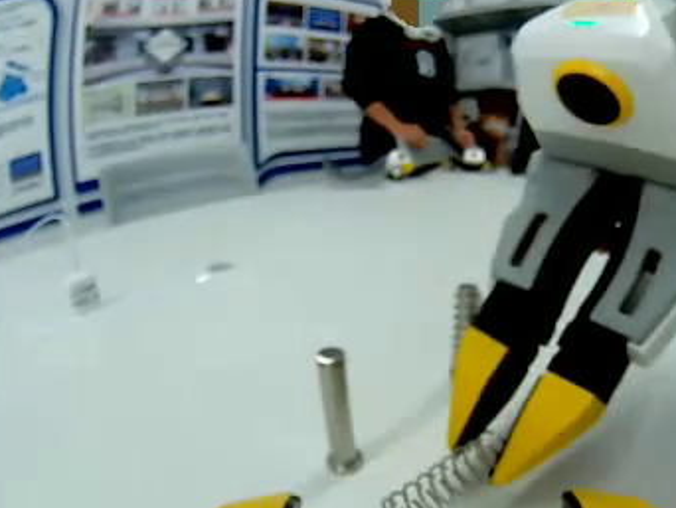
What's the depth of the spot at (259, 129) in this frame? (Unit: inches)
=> 89.9 in
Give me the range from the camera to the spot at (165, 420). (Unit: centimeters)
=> 21.5 cm
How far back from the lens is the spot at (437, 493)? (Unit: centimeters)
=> 12.6 cm
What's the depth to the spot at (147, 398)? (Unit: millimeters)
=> 237 mm
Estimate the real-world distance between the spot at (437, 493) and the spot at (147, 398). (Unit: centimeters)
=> 19.3 cm
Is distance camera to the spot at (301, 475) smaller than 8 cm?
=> No
